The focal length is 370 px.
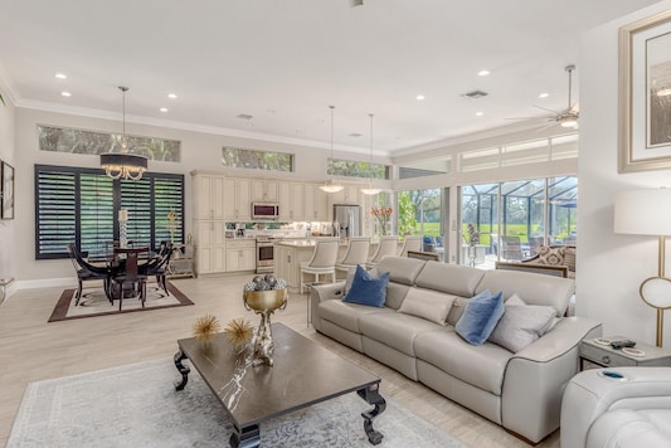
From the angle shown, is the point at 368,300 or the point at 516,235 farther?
the point at 516,235

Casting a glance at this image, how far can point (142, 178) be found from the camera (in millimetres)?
7897

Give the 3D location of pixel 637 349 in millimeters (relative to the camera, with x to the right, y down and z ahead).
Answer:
(1833, 761, 2269)

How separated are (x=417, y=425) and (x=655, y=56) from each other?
9.76 feet

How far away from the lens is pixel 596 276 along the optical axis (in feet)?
9.45

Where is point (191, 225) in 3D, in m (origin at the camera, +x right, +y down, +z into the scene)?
(-3.25, 0.05, 8.45)

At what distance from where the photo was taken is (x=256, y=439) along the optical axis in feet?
6.12

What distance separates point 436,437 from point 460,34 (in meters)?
4.10

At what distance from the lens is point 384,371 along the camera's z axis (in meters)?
3.32

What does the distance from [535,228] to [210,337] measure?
24.9ft

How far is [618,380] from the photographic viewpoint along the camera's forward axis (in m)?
1.86

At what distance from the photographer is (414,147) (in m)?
10.8

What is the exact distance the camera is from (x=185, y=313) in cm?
518

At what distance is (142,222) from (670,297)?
829 cm

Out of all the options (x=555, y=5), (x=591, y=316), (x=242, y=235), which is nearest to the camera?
(x=591, y=316)

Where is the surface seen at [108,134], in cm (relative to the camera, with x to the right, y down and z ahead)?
(-460, -182, 759)

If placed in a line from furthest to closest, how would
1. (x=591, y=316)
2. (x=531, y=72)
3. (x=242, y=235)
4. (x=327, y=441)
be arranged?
(x=242, y=235)
(x=531, y=72)
(x=591, y=316)
(x=327, y=441)

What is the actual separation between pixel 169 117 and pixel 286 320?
17.7ft

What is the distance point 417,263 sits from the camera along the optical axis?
4.07 meters

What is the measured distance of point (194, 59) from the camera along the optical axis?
16.3 feet

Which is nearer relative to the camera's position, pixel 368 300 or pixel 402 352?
pixel 402 352

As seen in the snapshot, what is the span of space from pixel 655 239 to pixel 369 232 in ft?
28.0

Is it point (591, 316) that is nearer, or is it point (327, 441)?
point (327, 441)
